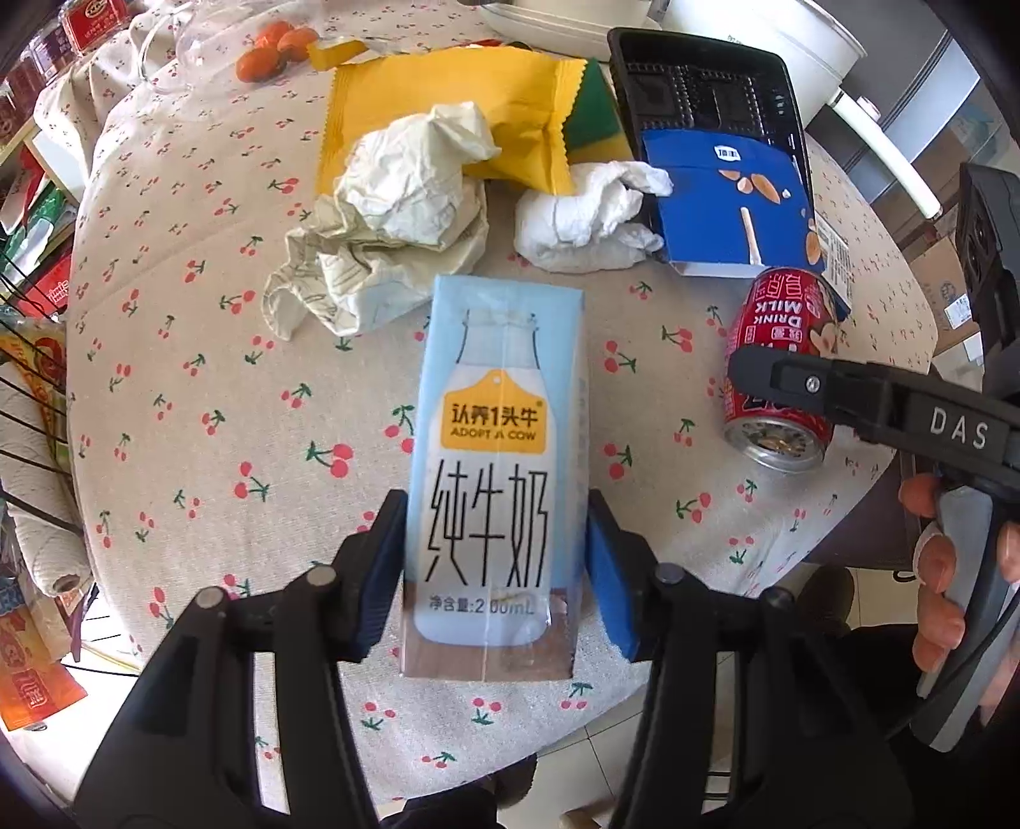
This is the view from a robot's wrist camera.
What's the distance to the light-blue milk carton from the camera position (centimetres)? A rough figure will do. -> 9 cm
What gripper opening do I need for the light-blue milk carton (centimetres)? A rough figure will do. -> 5 cm
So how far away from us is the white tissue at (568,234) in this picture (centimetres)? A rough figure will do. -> 14 cm
